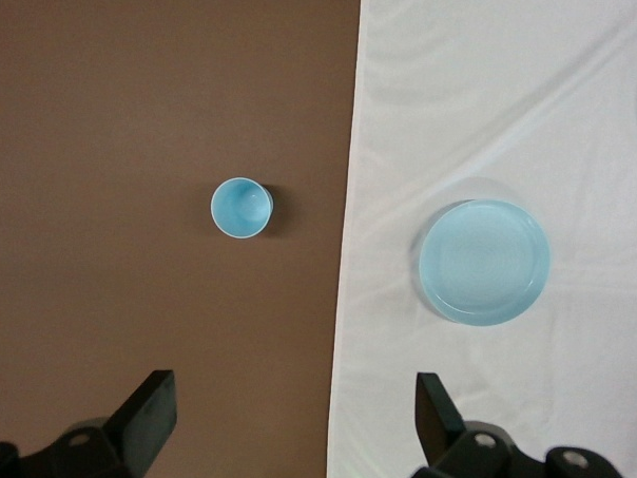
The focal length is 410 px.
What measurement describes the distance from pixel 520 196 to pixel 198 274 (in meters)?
0.482

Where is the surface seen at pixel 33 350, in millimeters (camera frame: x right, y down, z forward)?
(-452, 177, 643)

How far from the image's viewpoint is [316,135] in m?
0.579

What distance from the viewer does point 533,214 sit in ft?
1.903

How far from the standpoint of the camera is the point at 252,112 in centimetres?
57.9

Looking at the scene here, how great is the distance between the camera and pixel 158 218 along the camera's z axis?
606 millimetres

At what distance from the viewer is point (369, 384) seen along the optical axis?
0.628 metres

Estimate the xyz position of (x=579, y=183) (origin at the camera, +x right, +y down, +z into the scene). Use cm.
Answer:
(36.9, -7.9, 57.1)

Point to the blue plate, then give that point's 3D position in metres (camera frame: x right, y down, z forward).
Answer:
(485, 262), at (0.242, 0.034, 0.588)

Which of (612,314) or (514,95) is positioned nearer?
(514,95)

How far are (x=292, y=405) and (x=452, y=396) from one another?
0.248 meters

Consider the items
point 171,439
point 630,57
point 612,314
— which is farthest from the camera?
point 171,439

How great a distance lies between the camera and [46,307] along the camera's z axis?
2.074ft

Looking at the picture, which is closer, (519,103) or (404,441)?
(519,103)

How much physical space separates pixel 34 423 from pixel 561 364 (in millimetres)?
839

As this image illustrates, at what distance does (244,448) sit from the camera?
0.651 metres

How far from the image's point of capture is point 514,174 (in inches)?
22.58

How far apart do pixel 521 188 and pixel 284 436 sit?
1.707 ft
